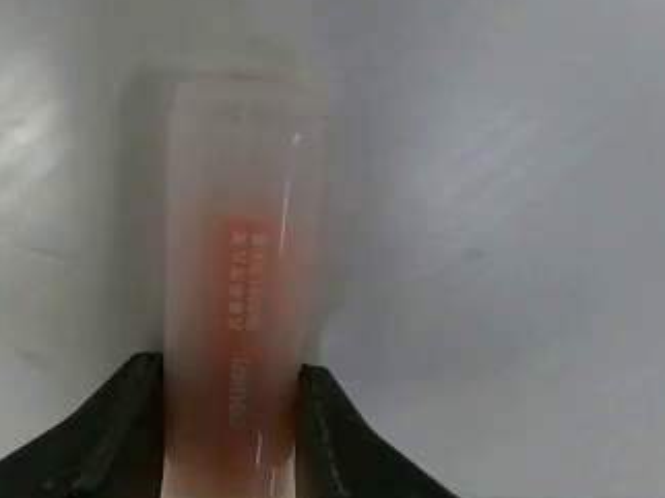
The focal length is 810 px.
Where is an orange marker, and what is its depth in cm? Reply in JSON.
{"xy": [246, 135], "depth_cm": 12.3}
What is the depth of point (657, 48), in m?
0.128
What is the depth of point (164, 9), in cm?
11.9
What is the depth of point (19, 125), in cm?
12.6
